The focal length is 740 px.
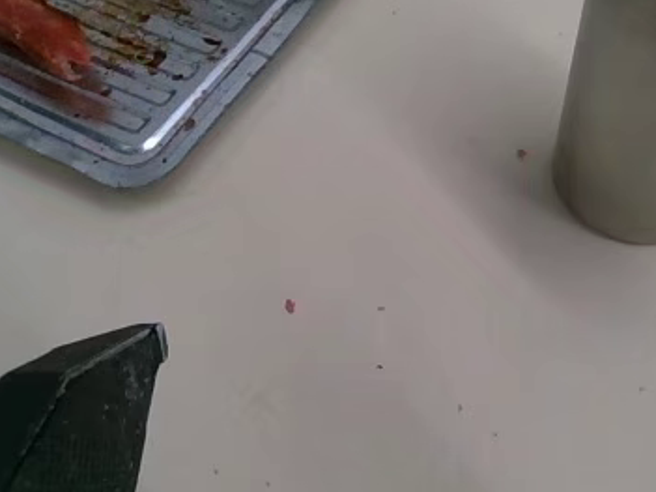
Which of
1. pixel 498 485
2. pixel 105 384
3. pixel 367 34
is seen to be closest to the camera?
pixel 105 384

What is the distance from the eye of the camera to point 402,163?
232mm

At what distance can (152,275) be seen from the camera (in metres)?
0.211

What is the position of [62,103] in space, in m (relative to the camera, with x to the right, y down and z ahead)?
(-0.084, -0.045, 0.243)

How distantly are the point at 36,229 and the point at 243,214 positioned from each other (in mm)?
60

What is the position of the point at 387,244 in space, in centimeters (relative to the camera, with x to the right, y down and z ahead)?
(1.7, -0.1, 21.6)

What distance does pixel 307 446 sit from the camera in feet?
0.599

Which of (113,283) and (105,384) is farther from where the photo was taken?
(113,283)

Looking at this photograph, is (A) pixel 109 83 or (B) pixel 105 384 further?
(A) pixel 109 83

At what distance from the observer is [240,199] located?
0.225m

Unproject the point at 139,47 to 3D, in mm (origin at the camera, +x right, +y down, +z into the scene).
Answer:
(-63, -67, 258)

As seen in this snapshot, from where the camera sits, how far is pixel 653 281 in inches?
8.13

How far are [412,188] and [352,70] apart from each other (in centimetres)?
5.3

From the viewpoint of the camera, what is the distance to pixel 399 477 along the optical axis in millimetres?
177

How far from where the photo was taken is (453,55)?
0.256 m

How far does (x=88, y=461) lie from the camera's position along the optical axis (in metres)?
0.078

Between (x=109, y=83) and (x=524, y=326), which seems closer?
(x=524, y=326)

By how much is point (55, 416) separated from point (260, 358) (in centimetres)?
12.7

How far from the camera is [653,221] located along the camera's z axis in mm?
205

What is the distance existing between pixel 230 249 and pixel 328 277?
29mm

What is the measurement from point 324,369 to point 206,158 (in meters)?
0.080

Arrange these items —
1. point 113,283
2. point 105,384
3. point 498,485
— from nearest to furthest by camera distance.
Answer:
point 105,384 → point 498,485 → point 113,283
